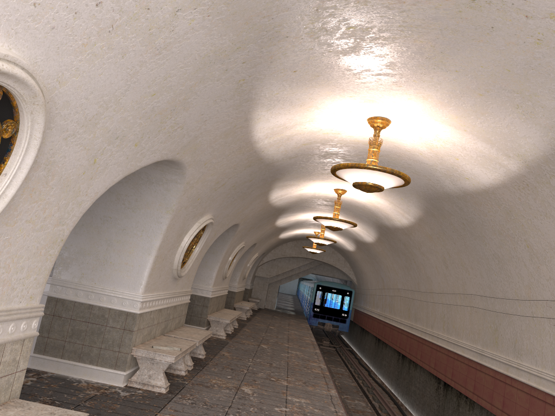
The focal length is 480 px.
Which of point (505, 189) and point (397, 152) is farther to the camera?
point (397, 152)

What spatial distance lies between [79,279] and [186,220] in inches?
66.4

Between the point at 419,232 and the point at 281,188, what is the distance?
324 cm

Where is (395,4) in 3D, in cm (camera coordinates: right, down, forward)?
(90, -154, 364)

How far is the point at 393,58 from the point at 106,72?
105 inches

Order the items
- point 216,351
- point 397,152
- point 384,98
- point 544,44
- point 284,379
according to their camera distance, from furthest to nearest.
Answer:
point 216,351
point 284,379
point 397,152
point 384,98
point 544,44

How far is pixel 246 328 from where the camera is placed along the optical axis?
15.7 meters

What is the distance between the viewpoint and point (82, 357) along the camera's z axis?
6482 millimetres

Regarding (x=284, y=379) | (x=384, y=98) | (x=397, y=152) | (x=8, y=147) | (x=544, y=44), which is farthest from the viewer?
(x=284, y=379)

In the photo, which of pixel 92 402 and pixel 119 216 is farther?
pixel 119 216

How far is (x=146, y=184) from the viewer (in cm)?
615

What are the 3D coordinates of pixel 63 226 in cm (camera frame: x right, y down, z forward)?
(-173, 15, 388)

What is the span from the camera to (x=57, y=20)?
2467 mm

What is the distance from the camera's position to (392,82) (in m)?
5.02

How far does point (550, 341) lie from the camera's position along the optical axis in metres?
6.44

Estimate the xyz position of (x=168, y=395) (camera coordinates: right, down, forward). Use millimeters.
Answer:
(-1454, 2501, 6400)

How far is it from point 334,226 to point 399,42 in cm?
670

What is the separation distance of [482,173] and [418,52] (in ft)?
8.60

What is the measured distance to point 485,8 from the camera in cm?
352

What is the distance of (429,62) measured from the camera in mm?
4473

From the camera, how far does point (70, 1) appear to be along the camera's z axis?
2435 mm

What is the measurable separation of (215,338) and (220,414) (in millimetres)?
6367

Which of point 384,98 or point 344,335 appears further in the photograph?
point 344,335
